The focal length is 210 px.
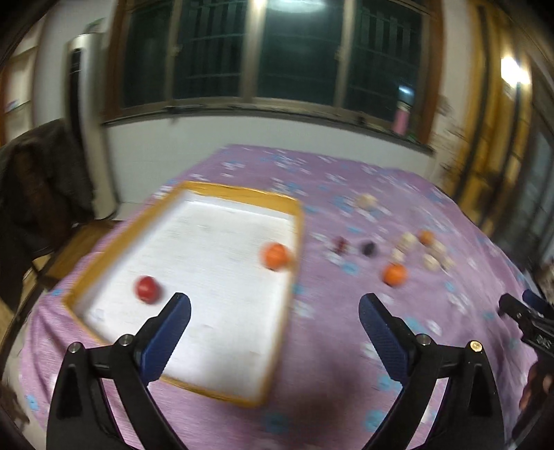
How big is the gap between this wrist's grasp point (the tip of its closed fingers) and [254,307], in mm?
101

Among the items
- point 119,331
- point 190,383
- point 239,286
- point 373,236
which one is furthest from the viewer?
point 373,236

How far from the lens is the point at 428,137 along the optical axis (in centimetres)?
107.0

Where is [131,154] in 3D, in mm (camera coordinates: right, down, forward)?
(-1205, -669, 1407)

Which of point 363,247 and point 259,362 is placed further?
point 363,247

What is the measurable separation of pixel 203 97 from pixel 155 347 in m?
1.702

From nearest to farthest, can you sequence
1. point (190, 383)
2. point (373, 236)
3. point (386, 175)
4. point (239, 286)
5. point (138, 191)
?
point (190, 383)
point (239, 286)
point (373, 236)
point (386, 175)
point (138, 191)

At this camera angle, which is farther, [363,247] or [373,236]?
[373,236]

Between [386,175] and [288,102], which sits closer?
[386,175]

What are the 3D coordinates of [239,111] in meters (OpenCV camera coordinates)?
(-0.225, -0.781, 1.195)

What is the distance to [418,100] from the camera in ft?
3.319

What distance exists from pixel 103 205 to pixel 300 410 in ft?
6.658

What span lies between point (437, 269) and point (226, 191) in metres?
0.402

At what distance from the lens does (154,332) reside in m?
0.071

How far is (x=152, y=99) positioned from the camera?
1.253m

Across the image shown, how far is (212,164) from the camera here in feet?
1.810

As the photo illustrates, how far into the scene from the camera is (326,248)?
0.314 meters

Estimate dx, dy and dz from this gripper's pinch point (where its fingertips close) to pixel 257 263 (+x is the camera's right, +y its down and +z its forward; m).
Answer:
(-0.022, 0.004, 0.142)

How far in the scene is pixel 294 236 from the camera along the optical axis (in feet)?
1.070

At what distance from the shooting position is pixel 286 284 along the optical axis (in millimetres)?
250

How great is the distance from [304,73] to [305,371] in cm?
155.3

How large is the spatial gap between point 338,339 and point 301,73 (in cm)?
151.7

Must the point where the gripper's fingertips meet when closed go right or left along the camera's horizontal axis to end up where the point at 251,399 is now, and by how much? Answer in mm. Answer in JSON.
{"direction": "left", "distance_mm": 19}

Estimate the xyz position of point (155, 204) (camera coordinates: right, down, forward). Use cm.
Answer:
(-18.5, -4.5, 29.4)

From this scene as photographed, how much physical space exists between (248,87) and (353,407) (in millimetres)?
1573

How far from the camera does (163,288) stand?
0.220m

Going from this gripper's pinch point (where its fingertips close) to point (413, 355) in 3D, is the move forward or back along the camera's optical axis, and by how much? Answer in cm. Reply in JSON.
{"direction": "back", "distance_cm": 7.4}
